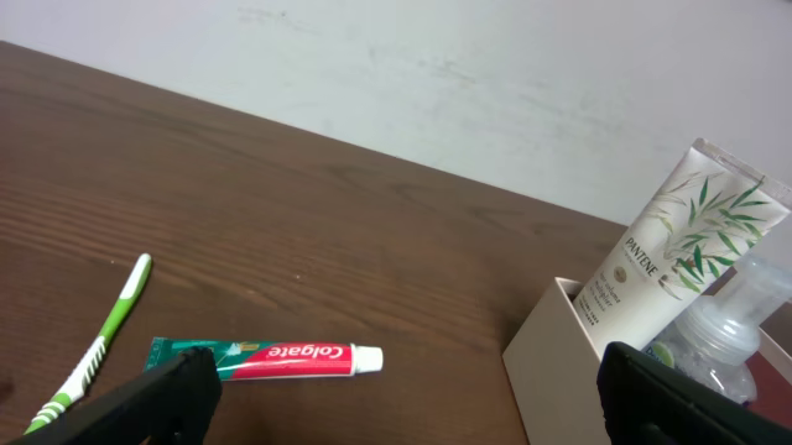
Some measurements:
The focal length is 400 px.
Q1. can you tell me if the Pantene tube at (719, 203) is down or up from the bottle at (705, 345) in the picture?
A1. up

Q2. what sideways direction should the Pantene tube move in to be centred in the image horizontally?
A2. left

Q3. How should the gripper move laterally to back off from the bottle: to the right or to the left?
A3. left

